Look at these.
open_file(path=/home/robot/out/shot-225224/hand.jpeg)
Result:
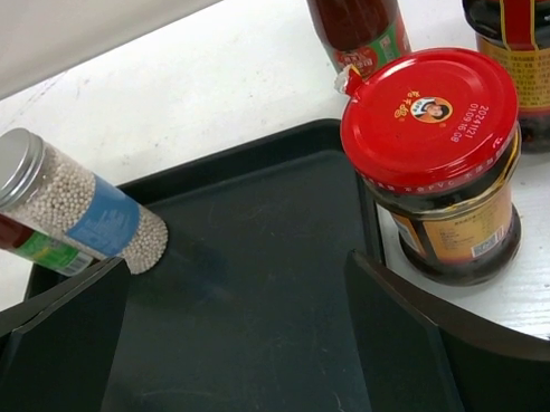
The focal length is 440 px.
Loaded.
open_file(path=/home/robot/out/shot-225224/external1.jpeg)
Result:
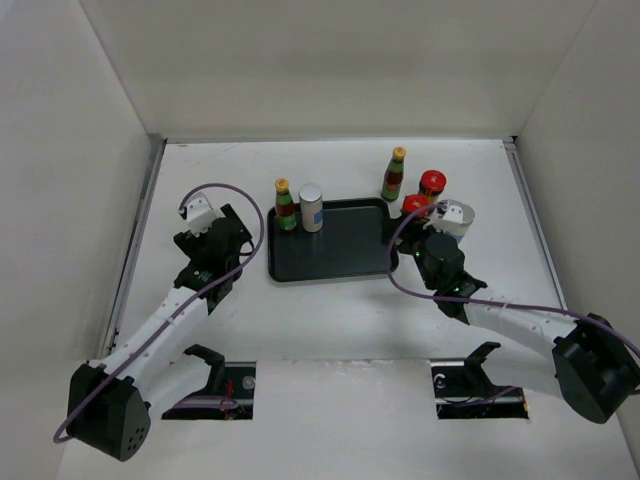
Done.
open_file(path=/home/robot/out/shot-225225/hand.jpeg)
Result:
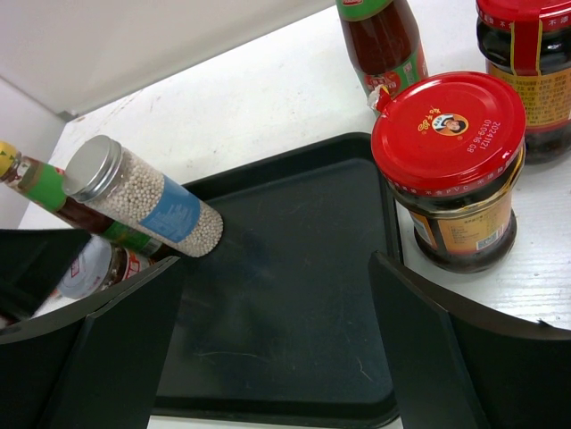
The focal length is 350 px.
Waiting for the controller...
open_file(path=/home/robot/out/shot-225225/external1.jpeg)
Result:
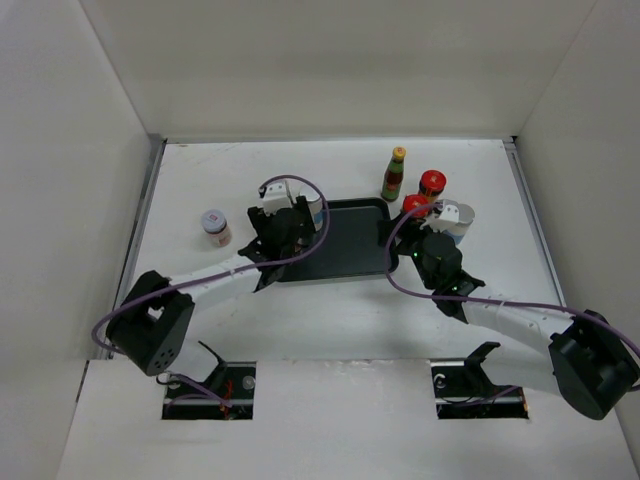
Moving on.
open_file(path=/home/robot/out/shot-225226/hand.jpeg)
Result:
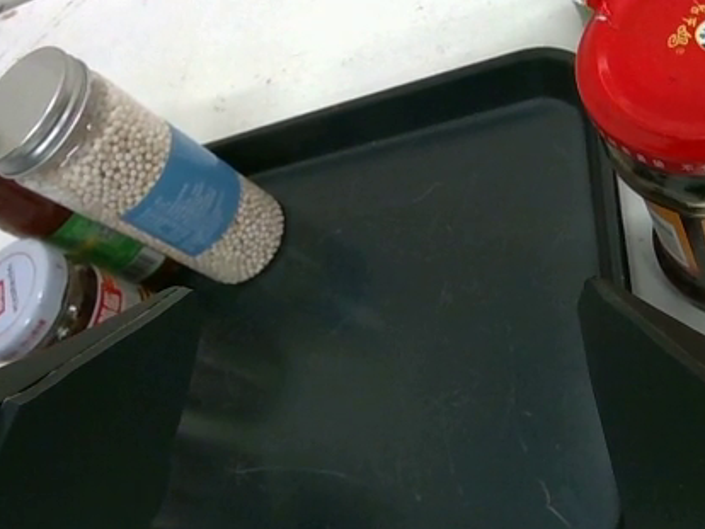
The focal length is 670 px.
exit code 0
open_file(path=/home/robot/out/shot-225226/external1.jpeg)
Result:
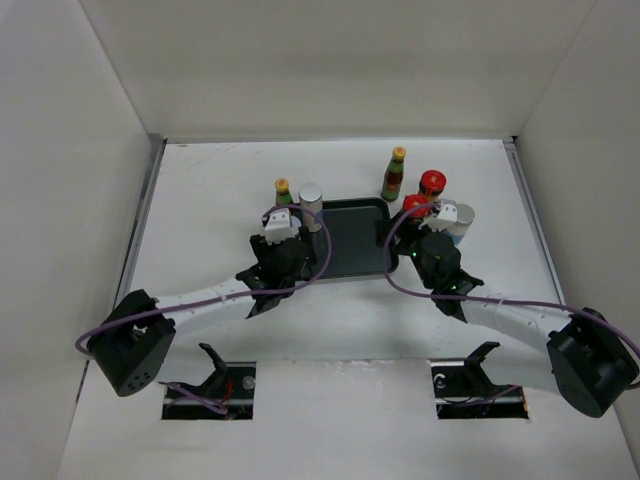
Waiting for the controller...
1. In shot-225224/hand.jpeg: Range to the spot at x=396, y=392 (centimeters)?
The spot at x=396, y=392 has a depth from the camera of 10.1 cm.
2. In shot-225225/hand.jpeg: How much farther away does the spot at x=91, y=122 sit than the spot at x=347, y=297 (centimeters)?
The spot at x=91, y=122 sits deeper in the scene than the spot at x=347, y=297, by 40.4 cm.
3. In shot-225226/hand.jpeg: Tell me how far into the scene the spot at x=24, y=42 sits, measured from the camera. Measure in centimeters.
The distance from the camera to the spot at x=24, y=42 is 68.0 cm.
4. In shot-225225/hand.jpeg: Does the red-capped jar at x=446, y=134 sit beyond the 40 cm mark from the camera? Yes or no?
no
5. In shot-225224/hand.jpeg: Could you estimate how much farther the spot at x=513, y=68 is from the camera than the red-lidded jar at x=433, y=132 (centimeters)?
Measured from the camera, the spot at x=513, y=68 sits behind the red-lidded jar at x=433, y=132 by 5.8 cm.
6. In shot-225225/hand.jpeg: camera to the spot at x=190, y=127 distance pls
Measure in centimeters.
In camera coordinates, the spot at x=190, y=127 has a depth of 50.7 cm.
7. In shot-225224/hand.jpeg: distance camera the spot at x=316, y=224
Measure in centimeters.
The z-distance from the camera to the spot at x=316, y=224 is 32.9 cm.
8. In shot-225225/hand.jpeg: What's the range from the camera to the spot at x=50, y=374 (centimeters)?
The image puts the spot at x=50, y=374 at a depth of 6.6 cm.
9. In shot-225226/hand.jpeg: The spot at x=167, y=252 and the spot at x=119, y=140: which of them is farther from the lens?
Between the spot at x=167, y=252 and the spot at x=119, y=140, the more distant from the lens is the spot at x=167, y=252.
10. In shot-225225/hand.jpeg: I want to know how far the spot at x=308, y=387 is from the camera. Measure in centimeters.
The image puts the spot at x=308, y=387 at a depth of 26.9 cm.
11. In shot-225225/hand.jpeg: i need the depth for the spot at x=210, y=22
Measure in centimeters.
The spot at x=210, y=22 appears at a camera distance of 55.1 cm.
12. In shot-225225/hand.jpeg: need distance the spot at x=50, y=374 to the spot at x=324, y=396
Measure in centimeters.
The Euclidean distance from the spot at x=50, y=374 to the spot at x=324, y=396 measures 23.2 cm.
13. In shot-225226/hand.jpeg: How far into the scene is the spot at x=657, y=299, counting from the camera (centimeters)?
The spot at x=657, y=299 has a depth from the camera of 26.2 cm.
